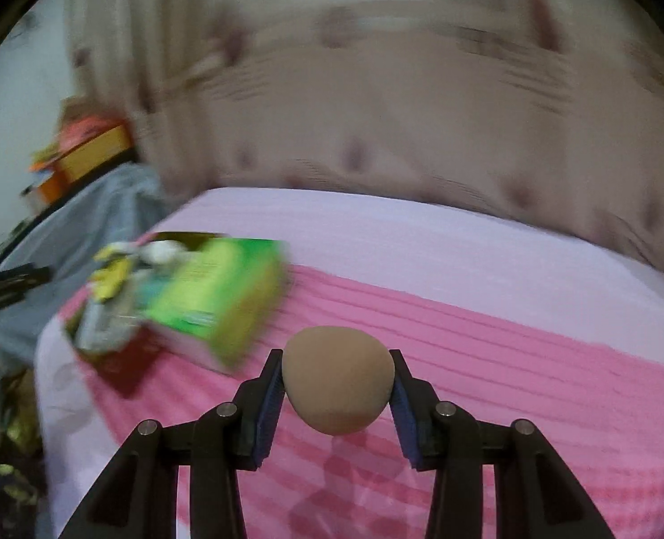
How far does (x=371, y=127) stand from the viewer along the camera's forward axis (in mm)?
397

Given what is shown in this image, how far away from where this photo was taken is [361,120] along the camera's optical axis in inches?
15.66

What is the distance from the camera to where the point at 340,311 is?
0.27 m

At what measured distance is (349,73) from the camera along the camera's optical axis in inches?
13.87

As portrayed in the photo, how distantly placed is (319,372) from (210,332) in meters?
0.14

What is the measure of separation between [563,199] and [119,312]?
0.59 metres

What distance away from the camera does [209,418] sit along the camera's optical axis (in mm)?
67

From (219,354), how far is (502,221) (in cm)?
41.1

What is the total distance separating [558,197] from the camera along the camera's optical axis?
28.7 cm

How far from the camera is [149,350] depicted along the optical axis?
0.780 feet

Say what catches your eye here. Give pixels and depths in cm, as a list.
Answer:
- pink checked bedspread [516,385]: 17.4 cm
- green tissue pack [216,305]: 21.4 cm

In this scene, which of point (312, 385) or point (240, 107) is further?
point (240, 107)

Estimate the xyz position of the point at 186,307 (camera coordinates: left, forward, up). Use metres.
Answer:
(0.127, 0.215, -0.031)

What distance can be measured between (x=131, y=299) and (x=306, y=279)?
0.703ft

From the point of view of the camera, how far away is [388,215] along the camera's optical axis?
0.41 m

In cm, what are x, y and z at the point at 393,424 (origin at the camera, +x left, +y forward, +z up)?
(-4.5, 17.5, -11.2)

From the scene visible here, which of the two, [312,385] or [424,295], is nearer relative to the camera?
[312,385]

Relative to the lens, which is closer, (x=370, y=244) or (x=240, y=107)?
(x=370, y=244)
